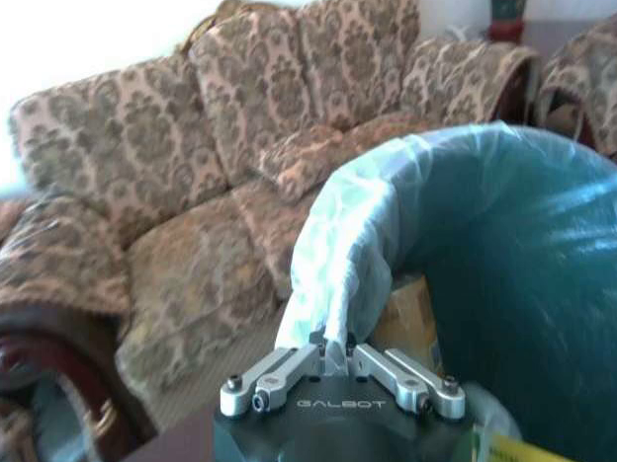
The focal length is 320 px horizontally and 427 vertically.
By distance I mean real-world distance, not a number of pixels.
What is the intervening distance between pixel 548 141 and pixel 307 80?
1.561 meters

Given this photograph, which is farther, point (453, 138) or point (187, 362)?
point (187, 362)

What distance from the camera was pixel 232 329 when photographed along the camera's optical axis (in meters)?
1.148

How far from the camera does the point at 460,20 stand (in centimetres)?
238.3

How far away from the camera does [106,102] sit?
1353 millimetres

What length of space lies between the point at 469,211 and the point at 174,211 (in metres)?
1.457

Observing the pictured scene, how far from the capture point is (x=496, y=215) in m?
0.274

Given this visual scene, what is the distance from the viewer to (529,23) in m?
2.351

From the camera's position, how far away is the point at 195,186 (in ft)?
5.055

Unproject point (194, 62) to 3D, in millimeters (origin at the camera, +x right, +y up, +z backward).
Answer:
(-527, 584, -1494)

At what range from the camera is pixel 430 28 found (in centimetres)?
227.5

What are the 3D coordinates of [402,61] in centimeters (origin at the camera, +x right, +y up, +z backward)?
(54.7, 73.8, -185.5)

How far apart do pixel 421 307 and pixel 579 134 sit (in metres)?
1.632

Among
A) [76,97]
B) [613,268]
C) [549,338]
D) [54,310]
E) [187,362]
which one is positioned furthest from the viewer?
[76,97]

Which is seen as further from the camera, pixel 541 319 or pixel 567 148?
pixel 541 319

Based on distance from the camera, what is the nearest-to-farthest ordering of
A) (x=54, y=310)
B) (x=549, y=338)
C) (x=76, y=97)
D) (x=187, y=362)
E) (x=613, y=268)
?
(x=613, y=268) < (x=549, y=338) < (x=54, y=310) < (x=187, y=362) < (x=76, y=97)

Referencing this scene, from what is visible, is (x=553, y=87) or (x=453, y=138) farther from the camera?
(x=553, y=87)

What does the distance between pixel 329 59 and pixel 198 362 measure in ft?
4.172

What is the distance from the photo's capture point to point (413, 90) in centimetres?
181.9

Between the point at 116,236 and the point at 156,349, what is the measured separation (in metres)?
0.573

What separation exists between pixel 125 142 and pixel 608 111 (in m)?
2.023

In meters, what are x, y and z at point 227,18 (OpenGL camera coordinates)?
(-0.386, 0.765, -1.547)

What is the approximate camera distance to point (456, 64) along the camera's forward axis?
1.598 m
